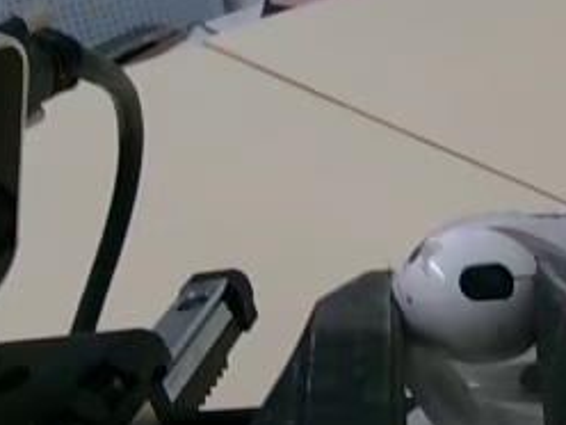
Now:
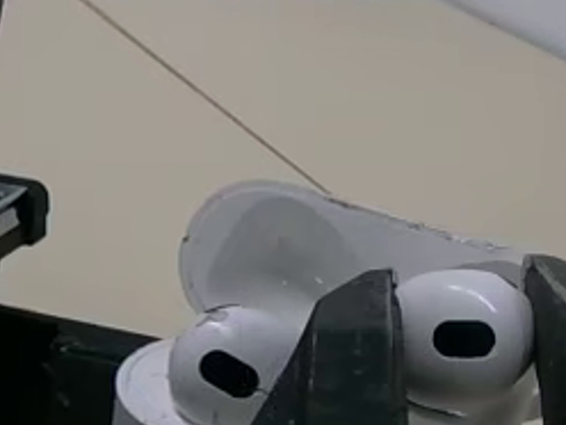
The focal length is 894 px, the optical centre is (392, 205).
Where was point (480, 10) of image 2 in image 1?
out of view
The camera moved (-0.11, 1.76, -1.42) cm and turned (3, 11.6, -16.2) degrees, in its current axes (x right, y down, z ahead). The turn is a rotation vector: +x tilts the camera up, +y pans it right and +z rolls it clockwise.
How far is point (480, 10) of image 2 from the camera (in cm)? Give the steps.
Match in image 1: out of view, so can't triangulate
Depth by eye: about 92.3 cm
